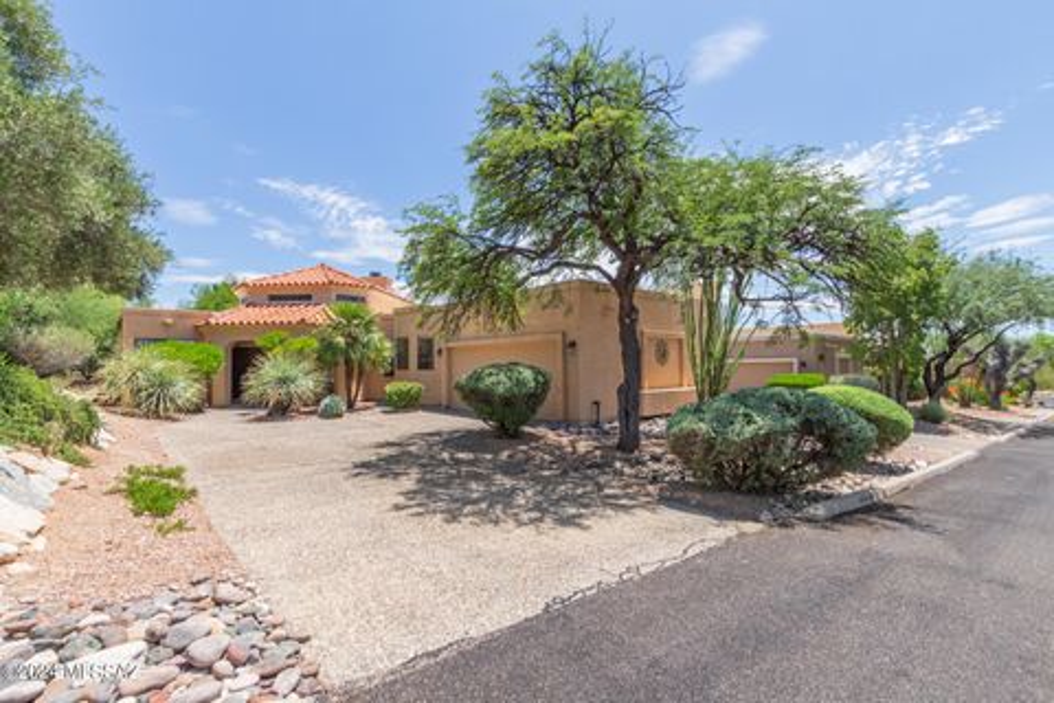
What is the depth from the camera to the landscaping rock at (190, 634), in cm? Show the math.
Edge pixels: (163, 645), (211, 617)
True span across the view ≈ 38.5 cm
Apparent span = √((211 − 163)² + (645 − 617)²) = 56 px
Focal length ≈ 470 px
Depth = focal length × true span / apparent span = 470 × 38.5 / 56 = 323.1 cm
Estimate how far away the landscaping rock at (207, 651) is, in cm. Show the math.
Edge pixels: (191, 665), (228, 635)
True span across the view ≈ 30.8 cm
Apparent span = √((228 − 191)² + (665 − 635)²) = 48 px
Depth = focal length × true span / apparent span = 470 × 30.8 / 48 = 301.6 cm
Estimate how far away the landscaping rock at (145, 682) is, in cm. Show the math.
Edge pixels: (118, 689), (180, 670)
True span across the view ≈ 38.4 cm
Apparent span = √((180 − 118)² + (689 − 670)²) = 65 px
Depth = focal length × true span / apparent span = 470 × 38.4 / 65 = 277.7 cm
